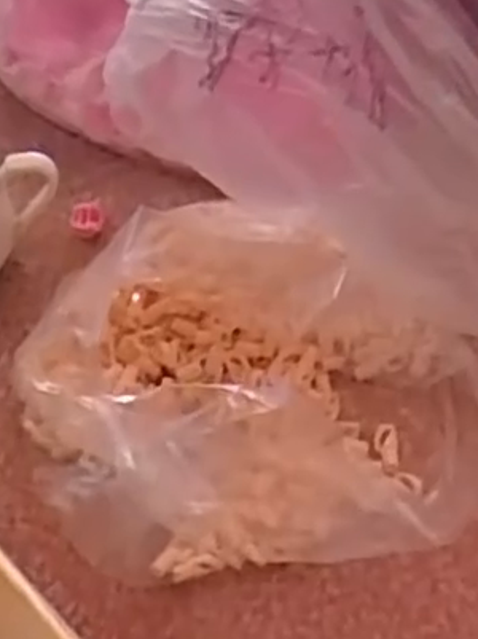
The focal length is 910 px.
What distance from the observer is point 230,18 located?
1.328 feet

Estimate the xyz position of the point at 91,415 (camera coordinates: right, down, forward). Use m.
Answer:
(-0.066, 0.042, 0.419)

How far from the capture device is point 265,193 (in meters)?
0.48

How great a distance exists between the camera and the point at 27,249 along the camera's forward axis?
528mm

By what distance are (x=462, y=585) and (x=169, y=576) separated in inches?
5.35

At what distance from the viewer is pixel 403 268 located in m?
0.45

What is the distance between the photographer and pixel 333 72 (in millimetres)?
418

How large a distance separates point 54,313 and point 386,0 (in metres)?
0.22

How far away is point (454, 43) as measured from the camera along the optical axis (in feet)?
1.41

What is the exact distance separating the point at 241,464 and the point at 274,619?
7.1 centimetres

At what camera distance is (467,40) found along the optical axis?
1.425 feet

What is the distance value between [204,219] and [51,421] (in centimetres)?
12.8

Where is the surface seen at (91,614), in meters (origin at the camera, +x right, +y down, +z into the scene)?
(-0.067, 0.135, 0.438)

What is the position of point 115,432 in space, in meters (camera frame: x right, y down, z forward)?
(-0.055, 0.050, 0.416)

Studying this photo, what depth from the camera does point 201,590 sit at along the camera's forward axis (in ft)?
1.44

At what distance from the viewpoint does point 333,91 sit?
1.374 feet
